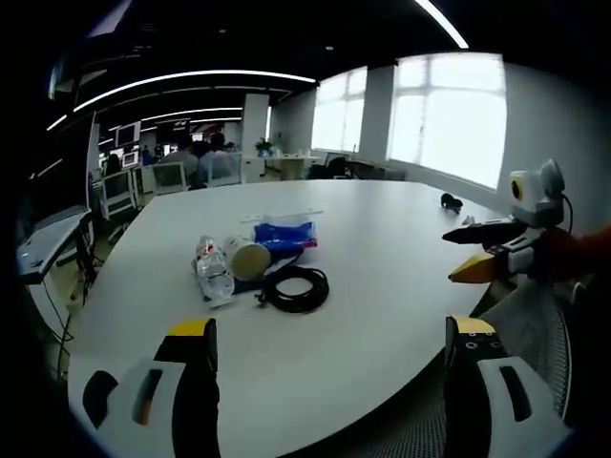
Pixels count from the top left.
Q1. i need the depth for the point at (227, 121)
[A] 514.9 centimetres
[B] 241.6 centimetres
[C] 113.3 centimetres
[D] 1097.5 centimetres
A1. A

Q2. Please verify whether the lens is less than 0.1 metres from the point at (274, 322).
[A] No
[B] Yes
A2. A

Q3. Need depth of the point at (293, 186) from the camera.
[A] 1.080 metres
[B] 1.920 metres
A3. A

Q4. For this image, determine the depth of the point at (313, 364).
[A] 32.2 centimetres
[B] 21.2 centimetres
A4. B

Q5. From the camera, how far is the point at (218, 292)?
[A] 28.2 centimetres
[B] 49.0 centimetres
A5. A

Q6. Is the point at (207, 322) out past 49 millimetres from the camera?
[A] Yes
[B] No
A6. A

